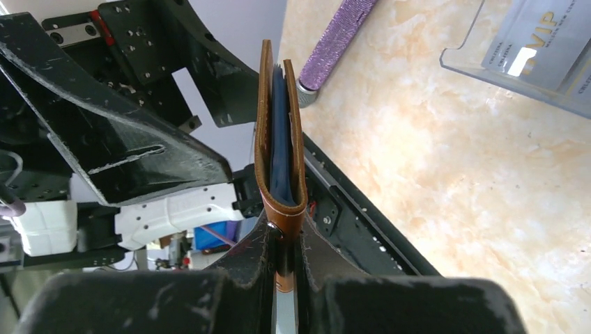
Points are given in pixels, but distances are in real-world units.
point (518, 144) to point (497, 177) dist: 3.6 cm
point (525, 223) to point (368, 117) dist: 23.0 cm
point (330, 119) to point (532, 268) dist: 33.8 cm
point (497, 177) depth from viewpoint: 28.1 cm
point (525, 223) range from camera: 26.2 cm
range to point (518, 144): 26.3 cm
